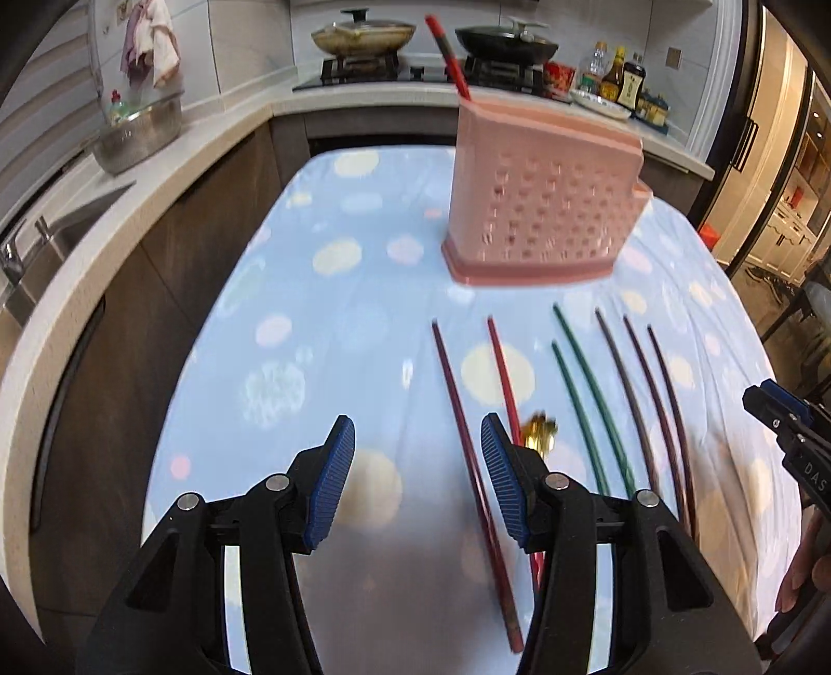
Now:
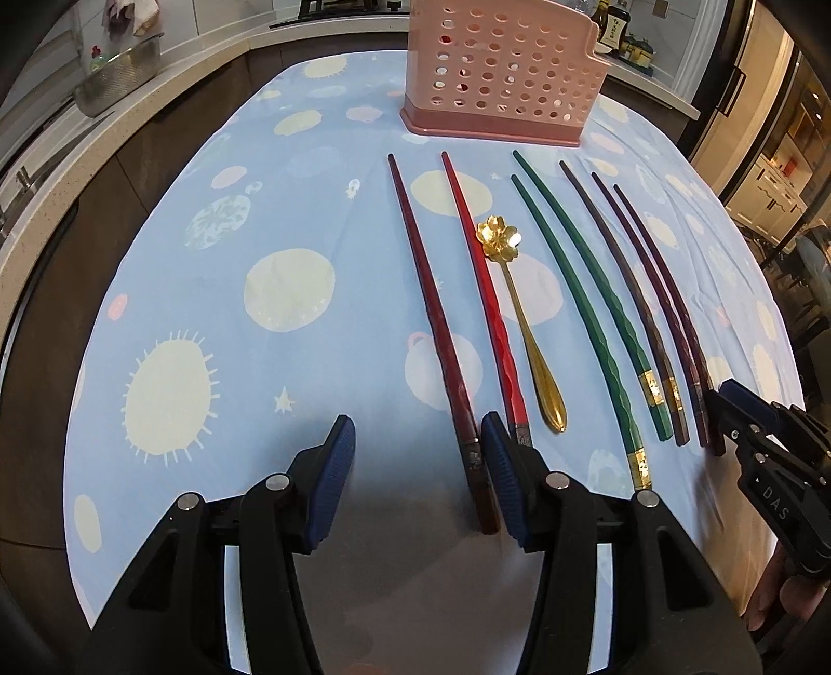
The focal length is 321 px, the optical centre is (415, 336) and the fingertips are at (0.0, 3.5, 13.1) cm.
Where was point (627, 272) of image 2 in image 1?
[644, 438]
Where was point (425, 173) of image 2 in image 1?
[473, 349]
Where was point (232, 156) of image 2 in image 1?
[272, 296]
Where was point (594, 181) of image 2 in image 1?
[625, 329]
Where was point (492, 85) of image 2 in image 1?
[539, 235]
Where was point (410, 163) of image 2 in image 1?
[458, 336]
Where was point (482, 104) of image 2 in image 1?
[527, 254]
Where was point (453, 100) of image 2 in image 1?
[499, 253]
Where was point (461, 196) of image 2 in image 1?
[507, 379]
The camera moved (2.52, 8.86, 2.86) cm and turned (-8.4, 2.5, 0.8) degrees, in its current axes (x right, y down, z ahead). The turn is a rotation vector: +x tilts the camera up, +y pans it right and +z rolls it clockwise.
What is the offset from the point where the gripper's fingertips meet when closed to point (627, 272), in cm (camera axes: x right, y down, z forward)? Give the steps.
Match in image 1: (644, 438)
Lens distortion: too large to triangulate
Estimated depth ≈ 17.5 cm
Right of the camera ≈ 14.0 cm
Down from the camera ≈ -4.3 cm
Offset = (right, down, depth) - fingertips = (14.0, -4.3, 17.5) - (0.0, 3.5, 13.1) = (14.0, -7.8, 4.4) cm
Would closing now pinch that exact spot? no
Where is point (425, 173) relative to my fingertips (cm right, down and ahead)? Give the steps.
Match in image 1: (473, 349)
Lens distortion: too large to triangulate
Estimated depth ≈ 20.3 cm
Right of the camera ≈ 0.7 cm
Down from the camera ≈ -11.4 cm
Offset = (right, down, depth) - fingertips = (0.7, -11.4, 20.3) - (0.0, 3.5, 13.1) = (0.7, -14.9, 7.2) cm
Would closing now pinch that exact spot? no
